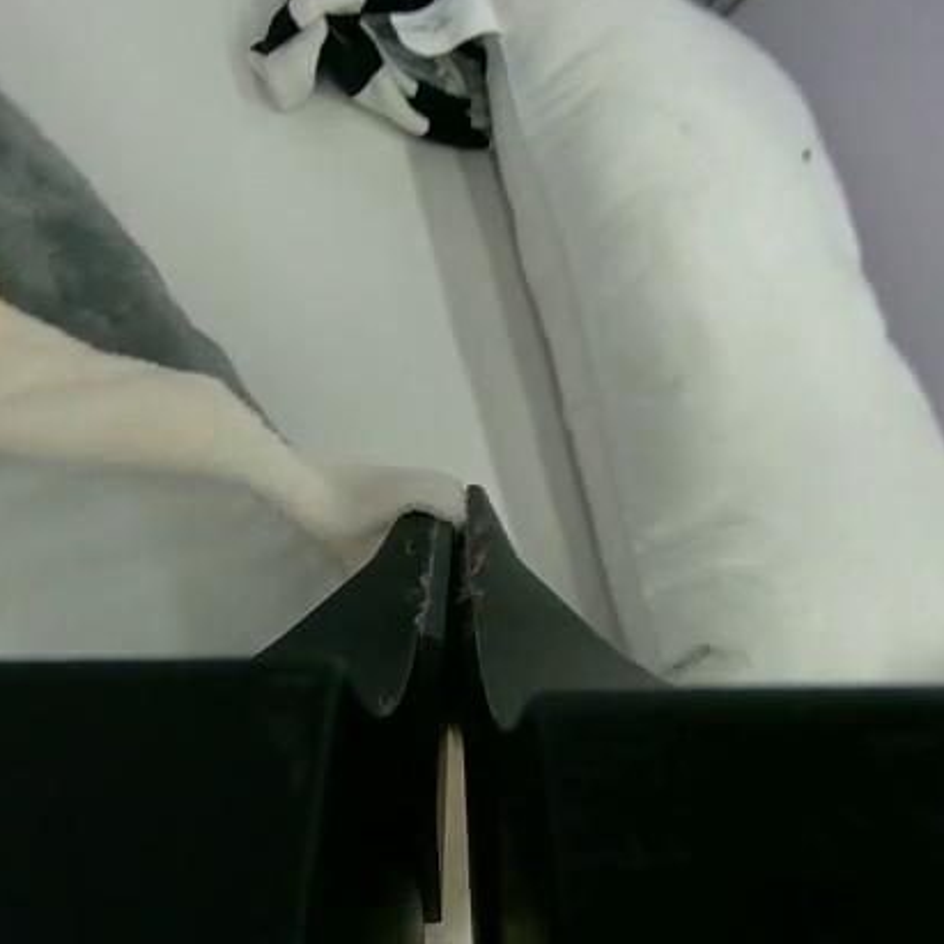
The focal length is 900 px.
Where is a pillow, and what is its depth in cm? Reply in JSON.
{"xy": [798, 536], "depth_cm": 53.0}
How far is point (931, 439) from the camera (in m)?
0.602
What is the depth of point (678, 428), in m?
0.548
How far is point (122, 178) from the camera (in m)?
0.588
